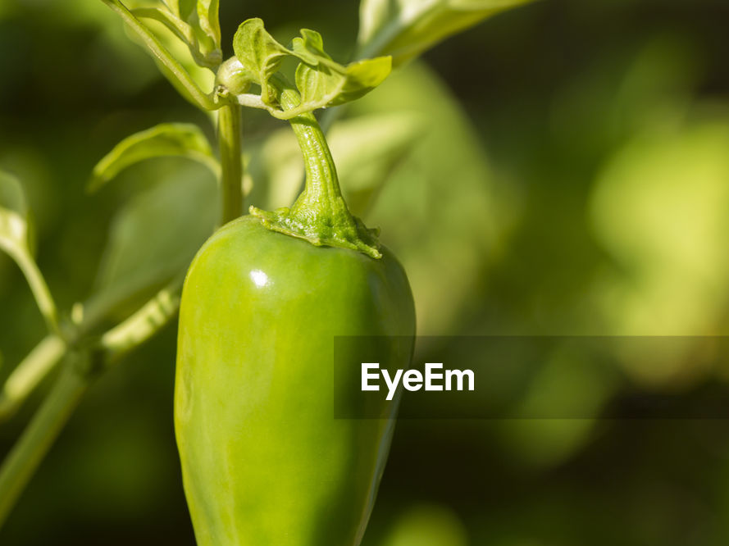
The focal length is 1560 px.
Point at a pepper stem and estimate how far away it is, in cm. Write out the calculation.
Location: (318, 194)
Endpoints: (284, 89), (334, 244)
Size in the image = sqrt((334 - 284)^2 + (244 - 89)^2) = 163 px
Actual size ≈ 2.5 cm
Depth = focal length * actual size / size in the image = 1560 * 2.5 / 163 = 23.9 cm
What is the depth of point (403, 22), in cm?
29.3
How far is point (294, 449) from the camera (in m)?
0.24
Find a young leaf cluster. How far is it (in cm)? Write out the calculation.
Location: (307, 70)
Endpoints: (237, 58), (380, 83)
Size in the image = sqrt((380 - 237)^2 + (83 - 58)^2) = 145 px
Actual size ≈ 2.0 cm
Depth = focal length * actual size / size in the image = 1560 * 2.0 / 145 = 21.5 cm
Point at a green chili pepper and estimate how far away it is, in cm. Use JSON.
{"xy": [284, 410], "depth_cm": 23.8}
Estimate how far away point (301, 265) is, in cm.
23.5
